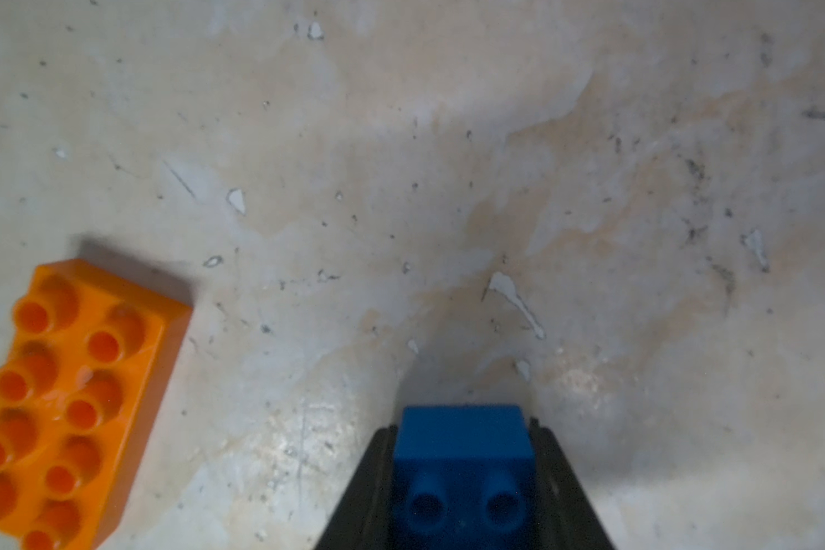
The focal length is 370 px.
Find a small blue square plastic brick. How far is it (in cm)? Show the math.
Location: (463, 473)
Endpoints: (392, 492), (534, 492)
Apparent size = 534 - 392 = 142 px
True size ≈ 2.9 cm
Depth = focal length · true size / apparent size = 370 · 2.9 / 142 = 7.6 cm
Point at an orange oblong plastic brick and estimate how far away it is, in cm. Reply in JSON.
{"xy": [79, 385], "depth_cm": 8.9}
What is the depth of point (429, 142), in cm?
9.2
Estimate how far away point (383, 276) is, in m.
0.096
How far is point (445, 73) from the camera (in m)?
0.091
